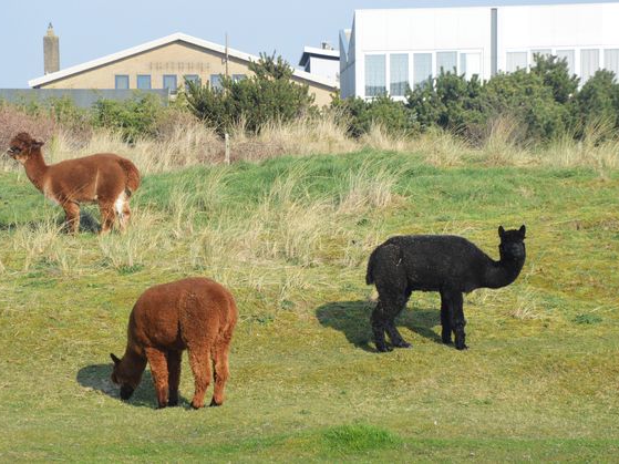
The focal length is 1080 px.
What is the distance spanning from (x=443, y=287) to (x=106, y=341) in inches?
146

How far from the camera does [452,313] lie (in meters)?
11.3

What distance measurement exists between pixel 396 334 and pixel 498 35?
4640 centimetres

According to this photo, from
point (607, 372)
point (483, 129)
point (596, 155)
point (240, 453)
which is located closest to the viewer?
point (240, 453)

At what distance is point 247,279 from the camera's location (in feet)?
44.1

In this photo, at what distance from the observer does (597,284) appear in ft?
45.2

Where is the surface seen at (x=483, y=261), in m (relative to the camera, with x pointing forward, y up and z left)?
(11.46, -0.32, -1.85)

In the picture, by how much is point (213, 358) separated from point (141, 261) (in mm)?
5234

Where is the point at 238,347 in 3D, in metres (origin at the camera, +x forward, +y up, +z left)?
(11.71, -1.25, 0.77)

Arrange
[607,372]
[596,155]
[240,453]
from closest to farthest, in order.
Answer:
1. [240,453]
2. [607,372]
3. [596,155]

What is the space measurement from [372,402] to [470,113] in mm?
26050

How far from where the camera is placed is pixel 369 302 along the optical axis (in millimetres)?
13058

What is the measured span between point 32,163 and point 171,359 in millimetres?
7803

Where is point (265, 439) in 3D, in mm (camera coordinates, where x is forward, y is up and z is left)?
(8131, -1561, 334)

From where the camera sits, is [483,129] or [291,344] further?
[483,129]

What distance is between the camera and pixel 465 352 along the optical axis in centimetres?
1119

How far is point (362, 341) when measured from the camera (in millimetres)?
11893

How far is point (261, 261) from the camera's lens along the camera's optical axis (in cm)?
1446

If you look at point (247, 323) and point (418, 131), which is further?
point (418, 131)

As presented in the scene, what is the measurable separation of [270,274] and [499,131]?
39.3 ft

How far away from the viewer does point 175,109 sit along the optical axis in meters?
31.6

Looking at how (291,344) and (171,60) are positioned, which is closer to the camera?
(291,344)

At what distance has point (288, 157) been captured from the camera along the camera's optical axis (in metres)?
21.5
